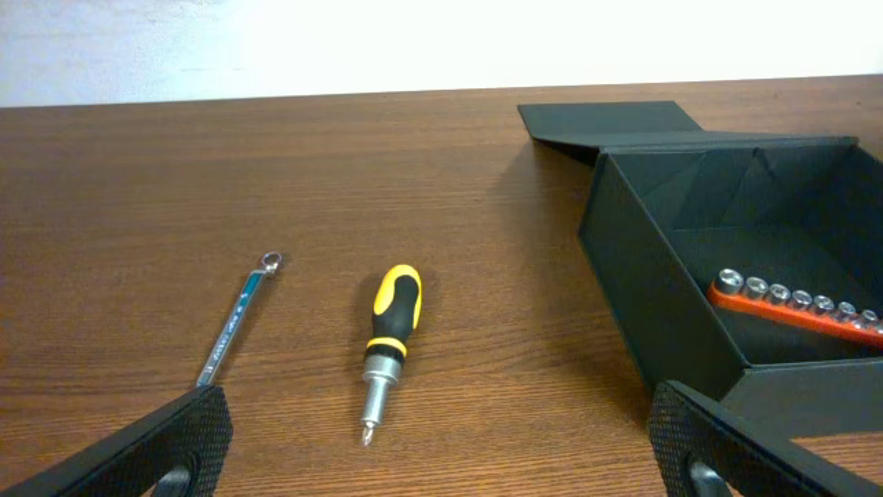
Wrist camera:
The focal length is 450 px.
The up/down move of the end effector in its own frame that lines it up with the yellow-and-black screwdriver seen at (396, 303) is 8.2cm down.
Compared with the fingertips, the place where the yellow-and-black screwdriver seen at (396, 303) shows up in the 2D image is higher.
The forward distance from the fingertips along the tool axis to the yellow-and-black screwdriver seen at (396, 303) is 16.7cm.
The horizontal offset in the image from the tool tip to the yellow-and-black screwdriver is 2.8cm to the left.
